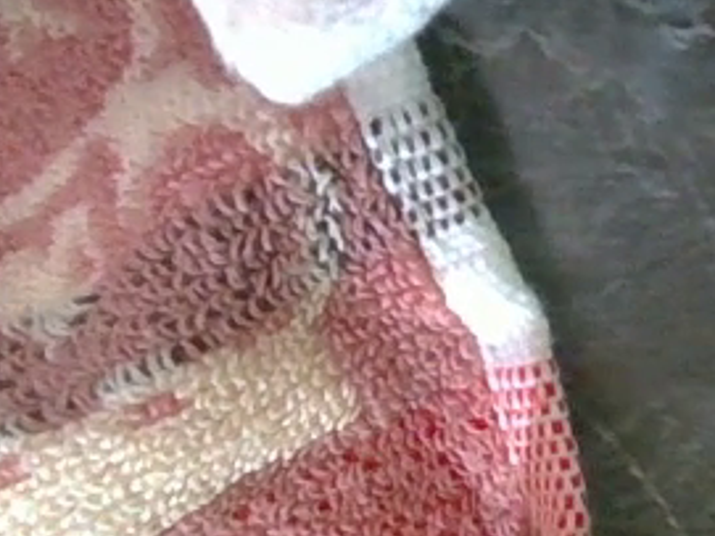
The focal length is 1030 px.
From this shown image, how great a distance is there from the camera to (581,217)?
0.09 m

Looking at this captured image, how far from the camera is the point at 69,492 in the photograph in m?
0.10

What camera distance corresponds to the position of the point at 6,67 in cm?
9.8

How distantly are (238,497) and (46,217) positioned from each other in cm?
3.1

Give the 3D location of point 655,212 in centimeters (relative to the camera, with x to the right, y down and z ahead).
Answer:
(2.5, -0.5, 8.4)

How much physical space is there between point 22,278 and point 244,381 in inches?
0.86

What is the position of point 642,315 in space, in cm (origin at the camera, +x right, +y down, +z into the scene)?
(2.5, 0.4, 8.7)

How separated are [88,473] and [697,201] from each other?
0.196ft

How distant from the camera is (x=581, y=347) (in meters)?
0.09

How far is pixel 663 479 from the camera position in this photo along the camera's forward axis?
0.293 feet

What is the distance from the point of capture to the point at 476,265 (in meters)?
0.09

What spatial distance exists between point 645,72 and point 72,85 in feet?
0.17

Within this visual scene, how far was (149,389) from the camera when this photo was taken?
0.320 feet

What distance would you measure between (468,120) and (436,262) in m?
0.01

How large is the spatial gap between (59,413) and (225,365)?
16mm

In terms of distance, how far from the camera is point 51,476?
0.10 m

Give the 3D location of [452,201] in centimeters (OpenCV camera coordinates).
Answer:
(0.8, -0.6, 8.8)

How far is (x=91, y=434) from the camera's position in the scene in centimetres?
9.9
